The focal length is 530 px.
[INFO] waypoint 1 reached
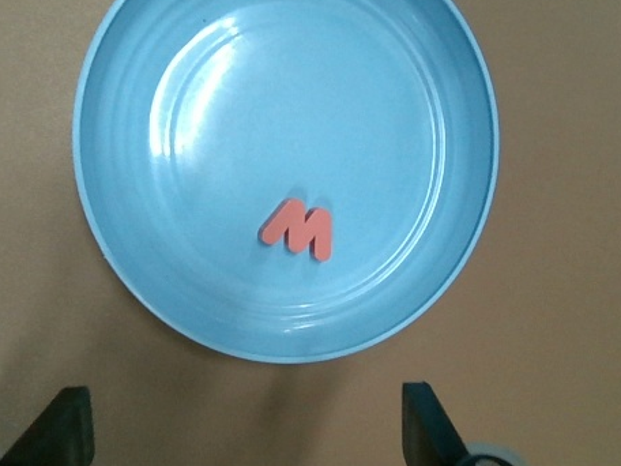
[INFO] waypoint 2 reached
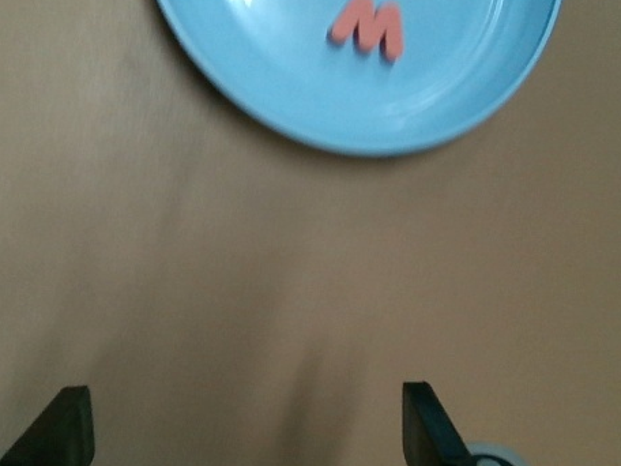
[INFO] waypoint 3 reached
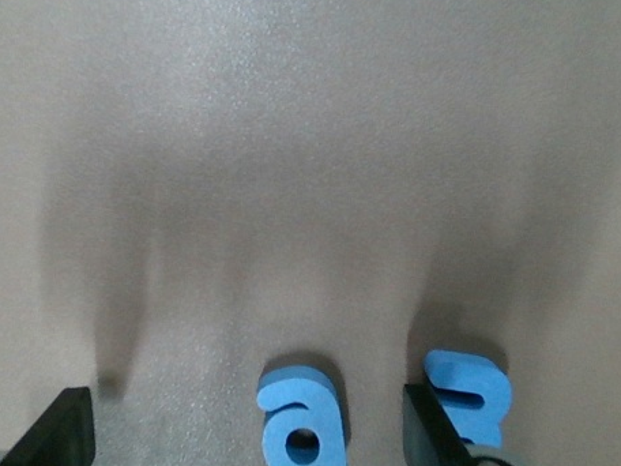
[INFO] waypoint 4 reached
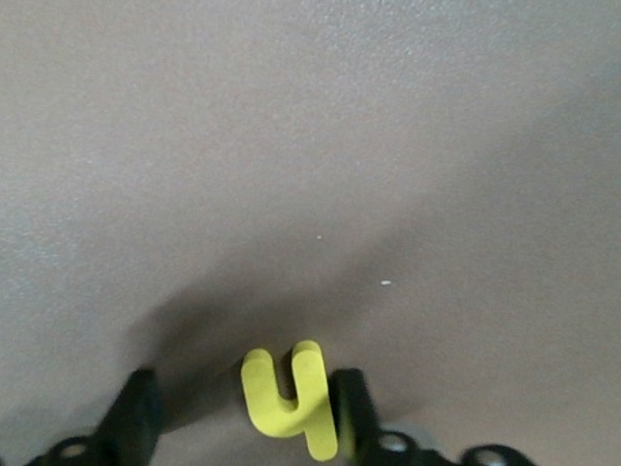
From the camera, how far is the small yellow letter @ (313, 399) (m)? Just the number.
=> 0.154
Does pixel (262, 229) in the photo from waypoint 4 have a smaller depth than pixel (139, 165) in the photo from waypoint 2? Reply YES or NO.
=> YES
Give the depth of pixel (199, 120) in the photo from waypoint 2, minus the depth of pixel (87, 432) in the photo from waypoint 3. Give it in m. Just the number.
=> 0.085
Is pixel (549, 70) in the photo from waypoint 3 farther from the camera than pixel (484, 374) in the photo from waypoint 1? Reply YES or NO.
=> NO
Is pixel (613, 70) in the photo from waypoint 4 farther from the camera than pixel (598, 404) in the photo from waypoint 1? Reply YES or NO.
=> NO
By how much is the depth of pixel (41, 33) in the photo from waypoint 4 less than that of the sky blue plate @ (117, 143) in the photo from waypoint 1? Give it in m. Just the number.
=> 0.087
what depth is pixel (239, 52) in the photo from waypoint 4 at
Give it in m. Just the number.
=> 0.140
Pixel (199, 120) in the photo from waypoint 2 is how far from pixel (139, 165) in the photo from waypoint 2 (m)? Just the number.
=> 0.033
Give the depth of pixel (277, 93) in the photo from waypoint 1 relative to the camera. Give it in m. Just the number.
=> 0.249
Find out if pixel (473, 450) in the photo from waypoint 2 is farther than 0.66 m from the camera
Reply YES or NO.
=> NO
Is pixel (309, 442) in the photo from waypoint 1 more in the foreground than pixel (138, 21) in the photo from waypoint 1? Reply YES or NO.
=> NO
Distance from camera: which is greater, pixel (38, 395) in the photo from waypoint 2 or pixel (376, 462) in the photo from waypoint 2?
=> pixel (376, 462) in the photo from waypoint 2
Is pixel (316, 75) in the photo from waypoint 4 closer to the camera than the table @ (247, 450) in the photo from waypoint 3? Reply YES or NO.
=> YES
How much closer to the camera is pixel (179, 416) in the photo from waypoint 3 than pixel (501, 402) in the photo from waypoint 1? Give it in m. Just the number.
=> 0.149
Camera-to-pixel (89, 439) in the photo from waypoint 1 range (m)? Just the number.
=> 0.148
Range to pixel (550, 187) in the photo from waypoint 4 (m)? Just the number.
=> 0.152
